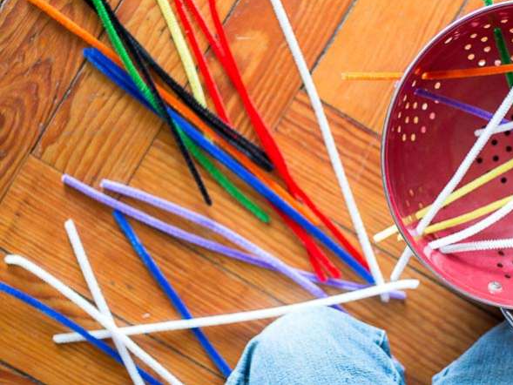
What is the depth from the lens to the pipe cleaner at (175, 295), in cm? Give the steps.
Opposite edges: (113, 210), (228, 375)
Real size across the view: about 16.7 cm
Apparent size = sqrt((228 - 113)^2 + (375 - 210)^2) = 201 px
Focal length: about 1600 px
Distance from the camera = focal length * real size / apparent size = 1600 * 16.7 / 201 = 132.9 cm
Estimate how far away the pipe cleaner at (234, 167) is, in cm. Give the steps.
Opposite edges: (84, 49), (370, 275)
Real size across the view: about 30.0 cm
Apparent size = sqrt((370 - 84)^2 + (275 - 49)^2) = 365 px
Distance from the camera = focal length * real size / apparent size = 1600 * 30.0 / 365 = 131.5 cm
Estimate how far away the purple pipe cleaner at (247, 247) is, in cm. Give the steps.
Opposite edges: (63, 174), (349, 289)
Real size across the view: about 25.4 cm
Apparent size = sqrt((349 - 63)^2 + (289 - 174)^2) = 308 px
Distance from the camera = focal length * real size / apparent size = 1600 * 25.4 / 308 = 131.9 cm
